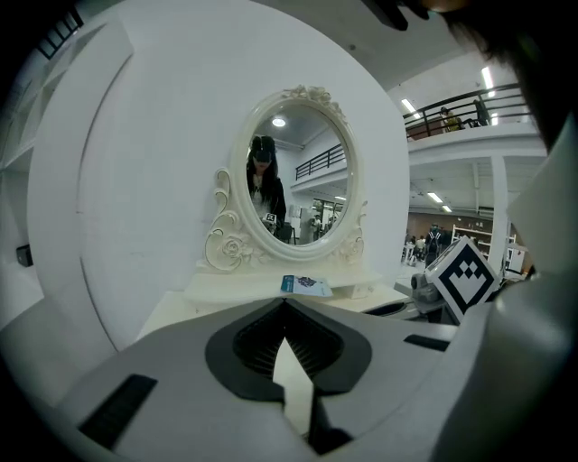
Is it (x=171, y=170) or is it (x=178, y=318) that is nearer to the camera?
(x=178, y=318)

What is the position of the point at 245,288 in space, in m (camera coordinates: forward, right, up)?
(0.350, -0.117, -0.158)

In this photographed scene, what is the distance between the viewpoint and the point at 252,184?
1.358ft

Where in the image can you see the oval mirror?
[298, 172]

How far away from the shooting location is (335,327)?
58 millimetres

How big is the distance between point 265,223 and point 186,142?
15.53 inches

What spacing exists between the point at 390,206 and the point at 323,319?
35.38 inches

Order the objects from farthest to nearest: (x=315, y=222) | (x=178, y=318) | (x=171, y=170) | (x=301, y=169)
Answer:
(x=315, y=222)
(x=301, y=169)
(x=171, y=170)
(x=178, y=318)

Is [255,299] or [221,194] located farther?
[221,194]

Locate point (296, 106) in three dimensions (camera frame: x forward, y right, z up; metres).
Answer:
(0.416, 0.034, 0.484)

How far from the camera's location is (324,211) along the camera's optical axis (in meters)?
0.563

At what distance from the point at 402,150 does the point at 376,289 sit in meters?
0.998

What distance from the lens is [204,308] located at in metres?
0.281

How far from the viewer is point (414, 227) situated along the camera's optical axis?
460.5cm

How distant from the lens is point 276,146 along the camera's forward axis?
0.440 metres

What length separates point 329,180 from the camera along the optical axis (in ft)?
1.807

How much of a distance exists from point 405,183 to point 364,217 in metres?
0.601

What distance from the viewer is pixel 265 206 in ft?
1.456
